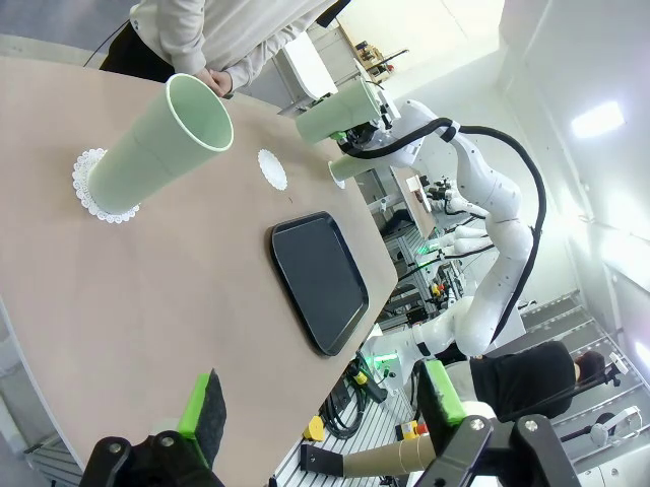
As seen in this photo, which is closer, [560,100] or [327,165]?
[327,165]

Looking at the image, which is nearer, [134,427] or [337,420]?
[134,427]

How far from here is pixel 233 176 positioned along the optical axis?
61.0cm

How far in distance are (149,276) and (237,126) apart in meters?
0.41

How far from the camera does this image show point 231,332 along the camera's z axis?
46.9 centimetres

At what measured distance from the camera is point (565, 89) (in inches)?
101.23

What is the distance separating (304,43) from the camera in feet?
5.30

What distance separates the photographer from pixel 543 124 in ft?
11.75

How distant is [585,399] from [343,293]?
3756 millimetres

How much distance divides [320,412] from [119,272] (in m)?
0.64

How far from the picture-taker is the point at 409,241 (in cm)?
293.4

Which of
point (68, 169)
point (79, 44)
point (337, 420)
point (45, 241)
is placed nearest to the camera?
point (45, 241)

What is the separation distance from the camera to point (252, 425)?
0.43m

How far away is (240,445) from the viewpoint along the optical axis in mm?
398

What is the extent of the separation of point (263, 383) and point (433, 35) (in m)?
5.02

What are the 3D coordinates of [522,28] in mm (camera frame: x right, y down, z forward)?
(1797, -2007, 2600)

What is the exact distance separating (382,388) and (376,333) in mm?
240

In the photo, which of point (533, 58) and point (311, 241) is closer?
point (311, 241)

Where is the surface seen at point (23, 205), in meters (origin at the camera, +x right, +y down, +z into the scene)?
(-0.285, -0.040, 0.262)

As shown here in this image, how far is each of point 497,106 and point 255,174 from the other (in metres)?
5.19

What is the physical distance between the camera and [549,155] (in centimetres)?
392.1

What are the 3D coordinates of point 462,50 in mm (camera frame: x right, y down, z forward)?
(1524, -2211, 3499)

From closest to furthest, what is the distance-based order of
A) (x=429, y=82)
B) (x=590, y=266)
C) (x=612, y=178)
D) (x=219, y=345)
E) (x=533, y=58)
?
1. (x=219, y=345)
2. (x=612, y=178)
3. (x=533, y=58)
4. (x=429, y=82)
5. (x=590, y=266)
